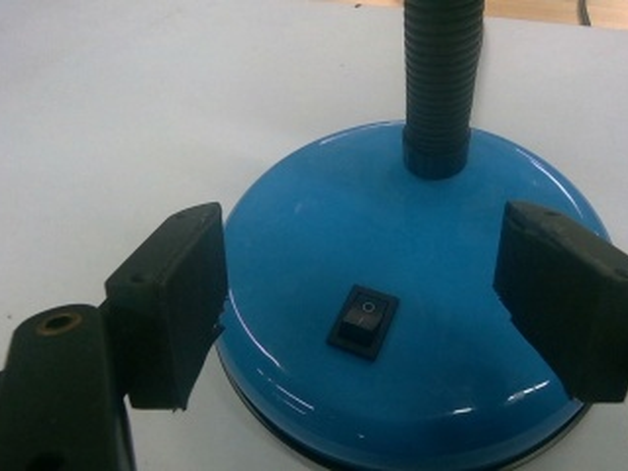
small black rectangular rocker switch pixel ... (364, 320)
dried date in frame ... no
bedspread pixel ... not found
